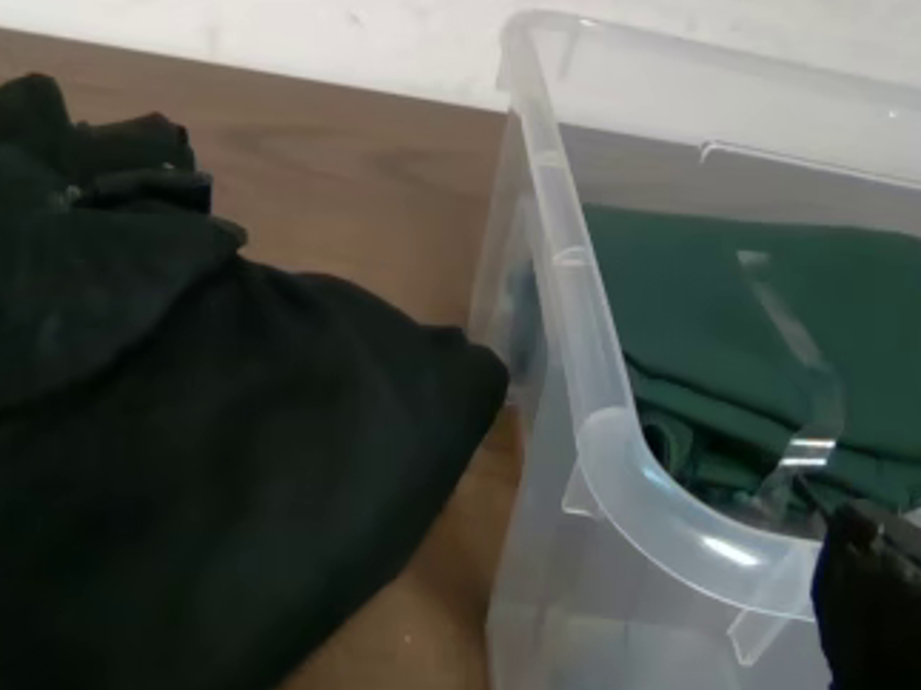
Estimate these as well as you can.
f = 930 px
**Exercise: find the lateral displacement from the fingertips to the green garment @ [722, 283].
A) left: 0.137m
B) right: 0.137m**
B

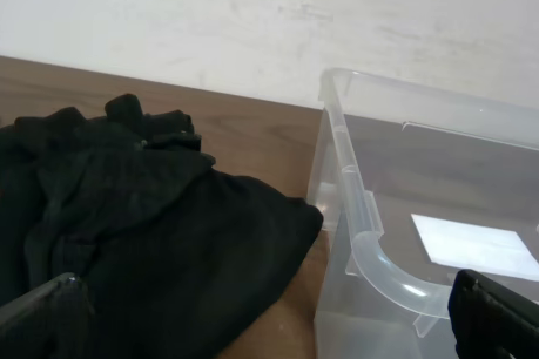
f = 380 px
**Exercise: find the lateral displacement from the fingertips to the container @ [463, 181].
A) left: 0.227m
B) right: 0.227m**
B

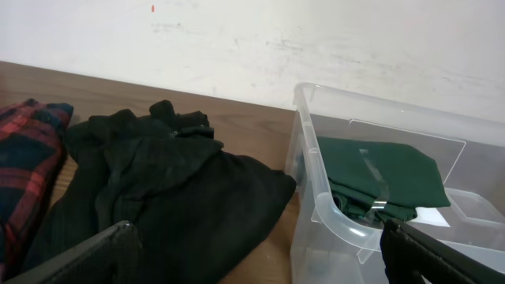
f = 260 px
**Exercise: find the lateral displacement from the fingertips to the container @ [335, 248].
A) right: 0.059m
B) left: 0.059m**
A

